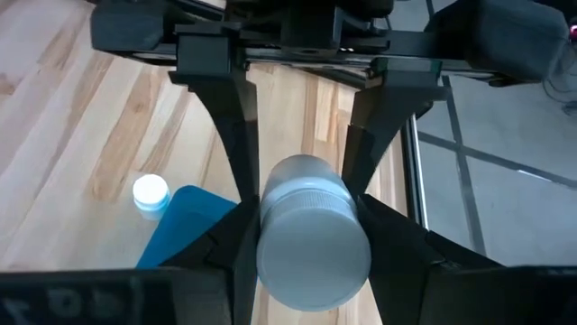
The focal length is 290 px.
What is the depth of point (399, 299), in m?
0.07
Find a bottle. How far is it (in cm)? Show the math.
Position in the image: (313, 251)
Edges: (261, 233), (364, 233)
Apparent size = 364 - 261 = 103 px
Physical size ~ 3.1 cm
Depth = focal length * physical size / apparent size = 290 * 3.1 / 103 = 8.7 cm
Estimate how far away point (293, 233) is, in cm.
8.9
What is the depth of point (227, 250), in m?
0.07
